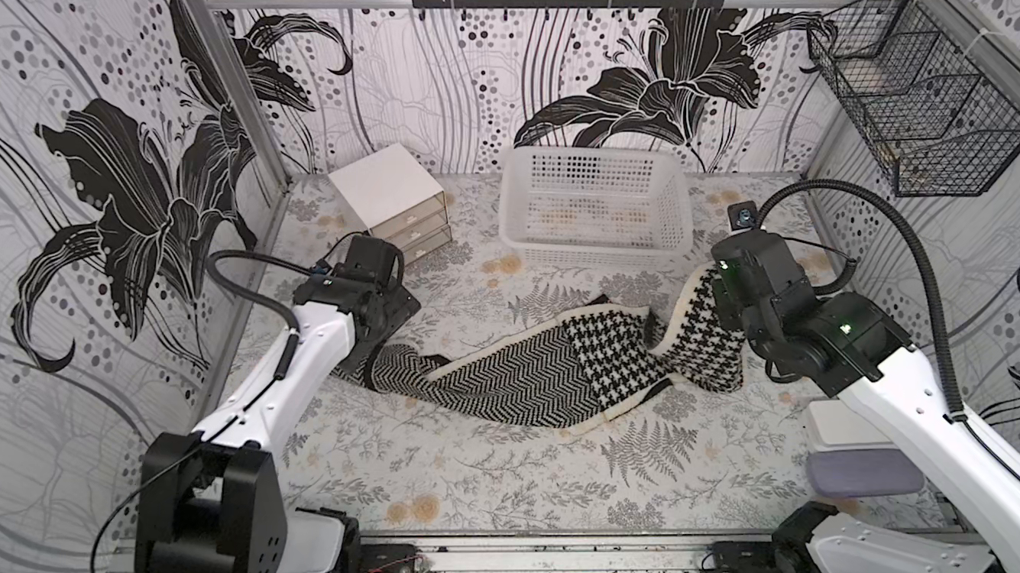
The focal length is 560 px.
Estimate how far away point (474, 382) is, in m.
0.919
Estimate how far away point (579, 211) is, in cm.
116.4
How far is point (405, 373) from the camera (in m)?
0.880
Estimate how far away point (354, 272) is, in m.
0.670
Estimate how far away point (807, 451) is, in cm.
85.4
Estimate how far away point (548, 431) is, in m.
0.881
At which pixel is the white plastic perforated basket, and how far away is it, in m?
(563, 207), 1.172 m
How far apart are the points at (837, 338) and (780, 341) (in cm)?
4.8
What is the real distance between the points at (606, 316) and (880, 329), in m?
0.533
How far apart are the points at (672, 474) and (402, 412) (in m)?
0.431
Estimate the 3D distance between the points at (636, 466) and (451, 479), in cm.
27.9
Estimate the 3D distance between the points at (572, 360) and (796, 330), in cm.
49.9
